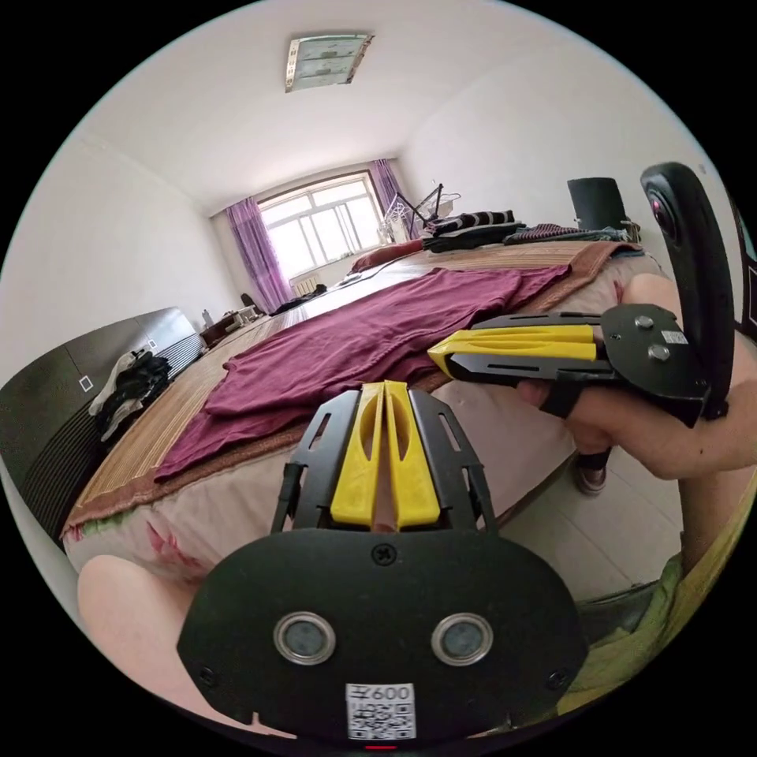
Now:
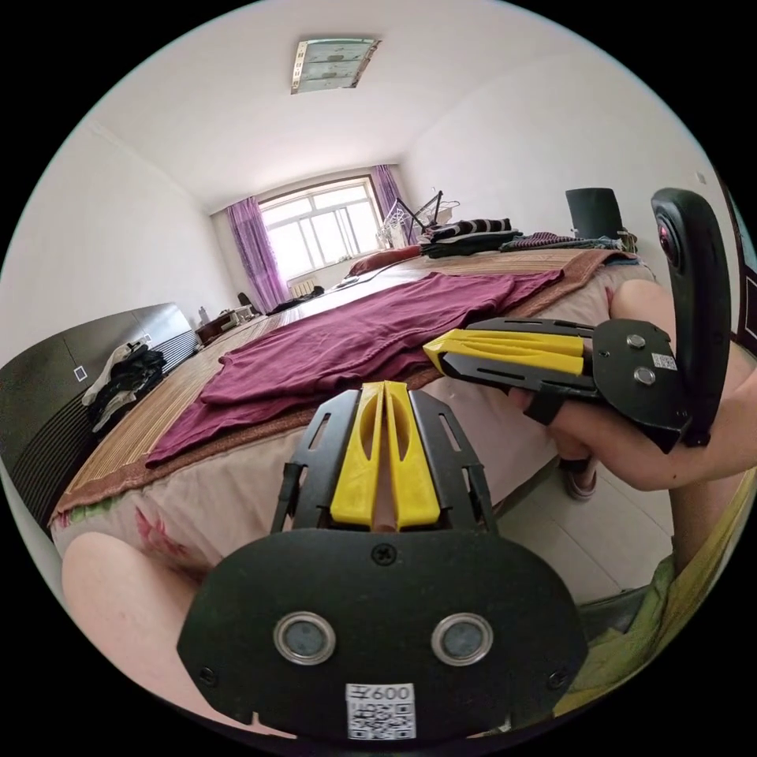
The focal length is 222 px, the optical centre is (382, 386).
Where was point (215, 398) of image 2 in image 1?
[219, 409]
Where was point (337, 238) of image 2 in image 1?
[338, 234]
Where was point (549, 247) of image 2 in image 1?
[554, 239]
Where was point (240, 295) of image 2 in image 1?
[243, 296]
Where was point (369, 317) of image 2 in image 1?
[373, 318]
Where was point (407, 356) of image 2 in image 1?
[413, 361]
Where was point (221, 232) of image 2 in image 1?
[221, 233]
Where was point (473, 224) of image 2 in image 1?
[475, 217]
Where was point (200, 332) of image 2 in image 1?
[205, 335]
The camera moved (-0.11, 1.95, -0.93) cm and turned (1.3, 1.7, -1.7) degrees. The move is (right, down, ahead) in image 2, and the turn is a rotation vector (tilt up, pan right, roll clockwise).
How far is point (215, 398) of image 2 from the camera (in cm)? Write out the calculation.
Match in image 1: (219, 409)
Lens distortion: too large to triangulate
Depth ≈ 35.8 cm
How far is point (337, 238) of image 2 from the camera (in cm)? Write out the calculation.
Match in image 1: (338, 234)
Lens distortion: too large to triangulate
Depth ≈ 540.5 cm
